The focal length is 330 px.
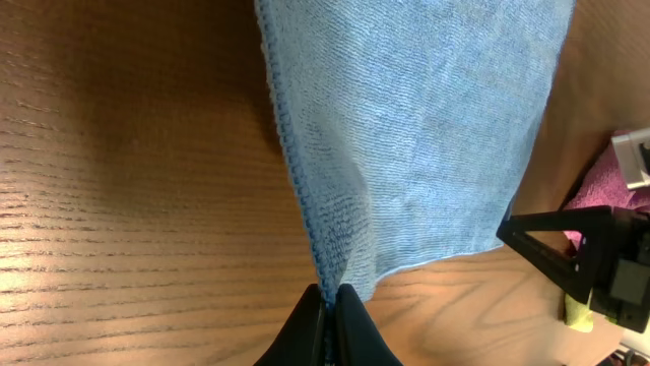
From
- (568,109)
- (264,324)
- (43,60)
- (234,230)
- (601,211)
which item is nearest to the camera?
(43,60)

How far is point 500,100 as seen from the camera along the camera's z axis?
10.09 inches

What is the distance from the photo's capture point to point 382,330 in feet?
0.810

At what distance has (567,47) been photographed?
0.970ft

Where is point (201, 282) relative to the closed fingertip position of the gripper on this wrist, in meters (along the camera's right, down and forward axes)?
(-0.060, 0.014, 0.063)

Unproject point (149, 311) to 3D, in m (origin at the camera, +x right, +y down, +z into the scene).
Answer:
(-0.080, 0.058, 0.148)

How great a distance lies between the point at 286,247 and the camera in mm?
181

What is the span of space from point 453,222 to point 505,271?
128 mm

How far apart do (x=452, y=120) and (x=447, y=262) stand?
0.119m

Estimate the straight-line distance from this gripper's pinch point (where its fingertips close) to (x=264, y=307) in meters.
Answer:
0.100

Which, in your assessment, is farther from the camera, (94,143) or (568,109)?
(568,109)

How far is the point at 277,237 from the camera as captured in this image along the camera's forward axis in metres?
0.176

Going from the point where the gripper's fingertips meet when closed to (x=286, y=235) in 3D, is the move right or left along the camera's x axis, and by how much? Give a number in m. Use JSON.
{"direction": "left", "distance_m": 0.021}

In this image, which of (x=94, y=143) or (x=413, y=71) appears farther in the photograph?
(x=413, y=71)

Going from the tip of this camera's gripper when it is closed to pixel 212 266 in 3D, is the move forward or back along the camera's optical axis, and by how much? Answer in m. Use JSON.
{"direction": "forward", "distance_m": 0.064}

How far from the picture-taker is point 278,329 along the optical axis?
19.2 centimetres

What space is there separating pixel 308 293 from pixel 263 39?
10.9 centimetres

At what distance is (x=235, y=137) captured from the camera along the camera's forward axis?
15.0 centimetres

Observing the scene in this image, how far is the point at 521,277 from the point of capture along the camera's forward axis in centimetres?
36.5

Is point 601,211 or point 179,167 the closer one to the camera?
point 179,167

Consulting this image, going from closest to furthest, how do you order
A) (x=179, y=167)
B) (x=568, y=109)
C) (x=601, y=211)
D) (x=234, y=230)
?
1. (x=179, y=167)
2. (x=234, y=230)
3. (x=601, y=211)
4. (x=568, y=109)

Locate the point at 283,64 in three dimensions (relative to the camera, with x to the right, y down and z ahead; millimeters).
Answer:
(-19, -53, 146)

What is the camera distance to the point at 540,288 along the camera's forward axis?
1.326 feet

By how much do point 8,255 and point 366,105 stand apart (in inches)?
6.52

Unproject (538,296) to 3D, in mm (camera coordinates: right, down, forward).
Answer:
(264, 141, 409)

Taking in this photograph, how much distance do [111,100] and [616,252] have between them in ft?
0.997

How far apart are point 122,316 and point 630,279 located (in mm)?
290
